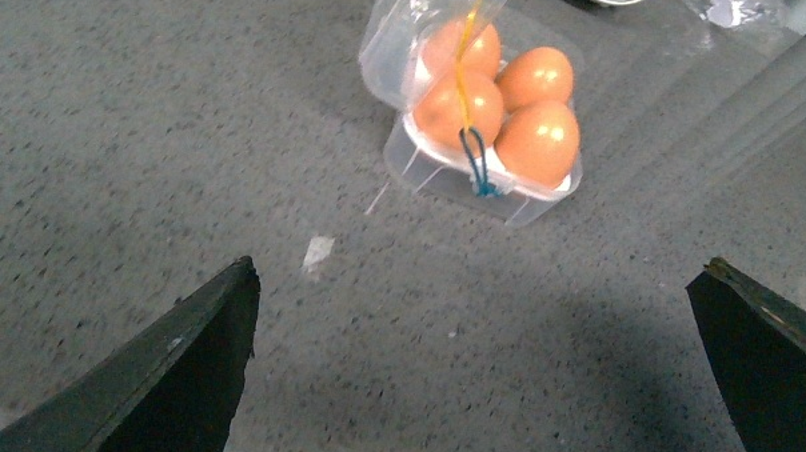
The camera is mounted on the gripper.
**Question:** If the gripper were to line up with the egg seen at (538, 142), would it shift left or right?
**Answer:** Right.

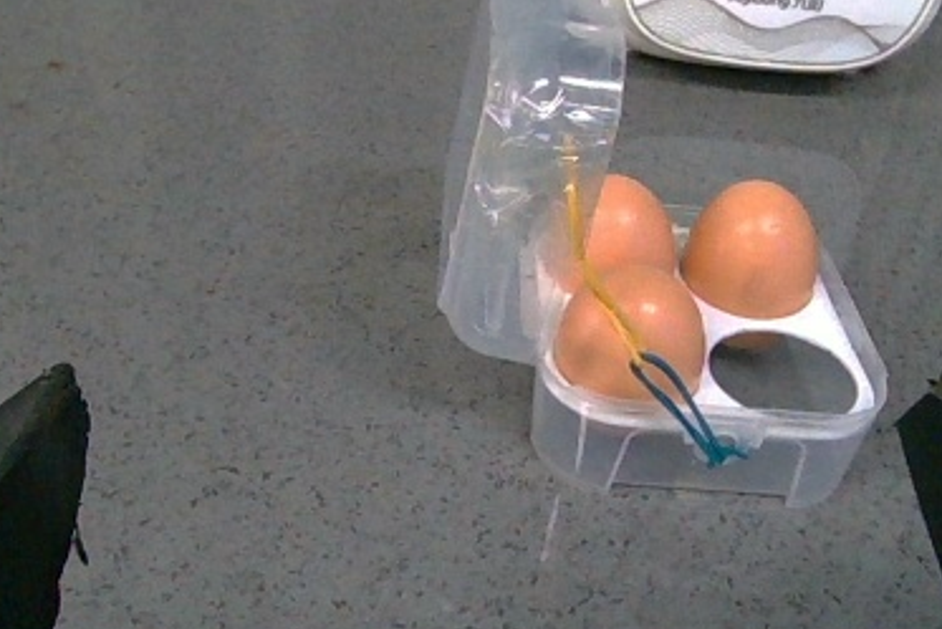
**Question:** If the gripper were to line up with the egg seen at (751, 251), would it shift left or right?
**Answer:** Right.

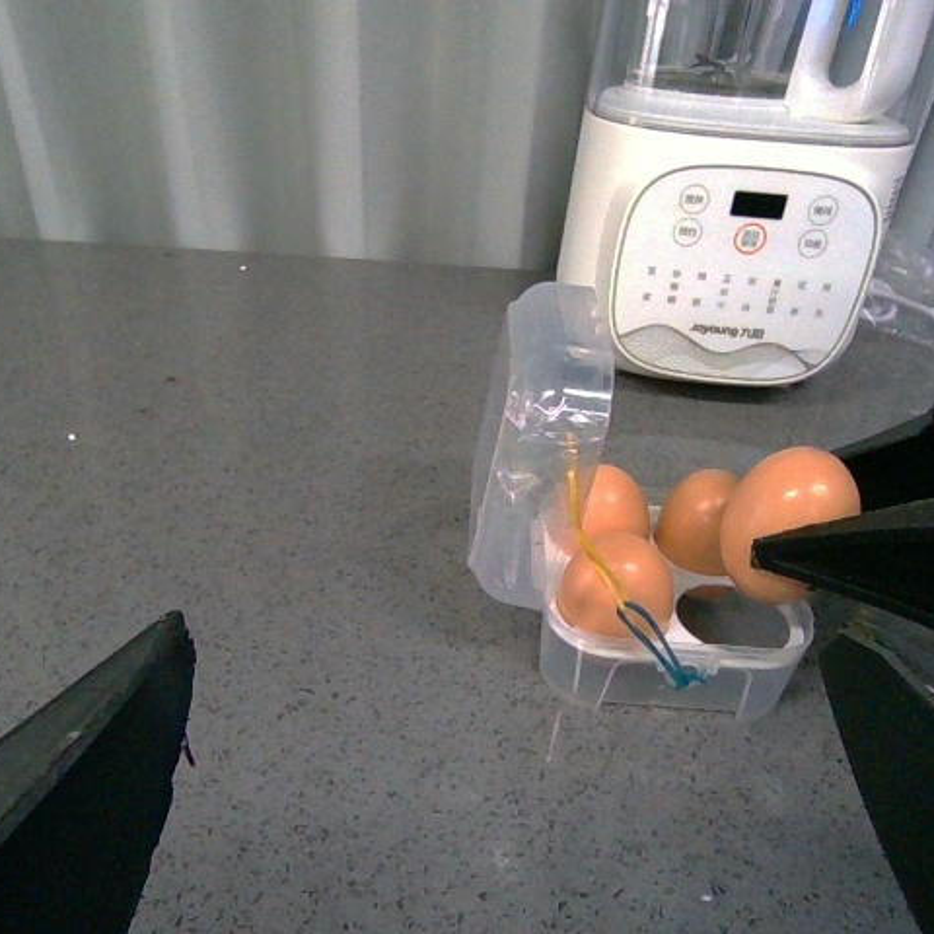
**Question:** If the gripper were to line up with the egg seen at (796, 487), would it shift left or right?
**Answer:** Right.

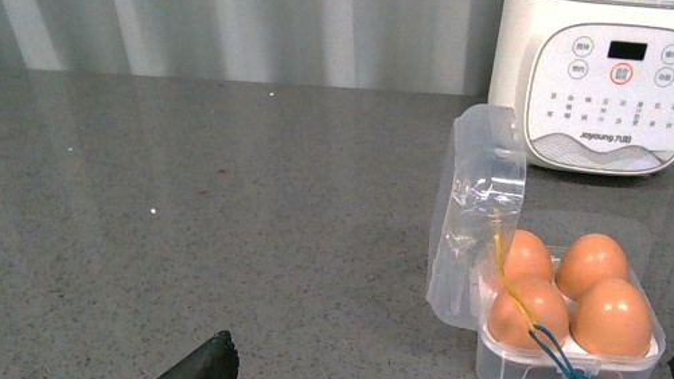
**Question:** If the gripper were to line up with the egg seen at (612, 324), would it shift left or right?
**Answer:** Right.

